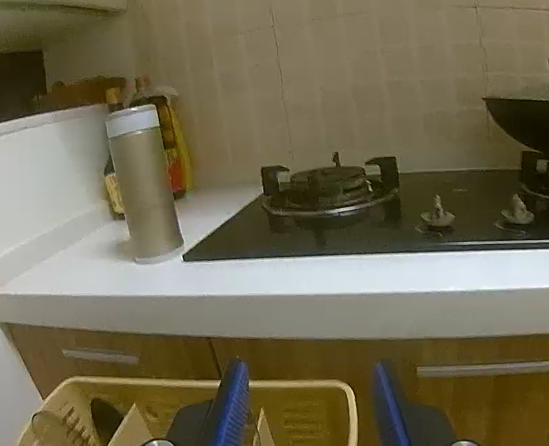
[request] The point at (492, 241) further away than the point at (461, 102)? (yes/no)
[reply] no
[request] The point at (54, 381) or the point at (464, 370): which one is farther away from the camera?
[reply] the point at (54, 381)
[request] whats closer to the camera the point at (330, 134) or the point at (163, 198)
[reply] the point at (163, 198)
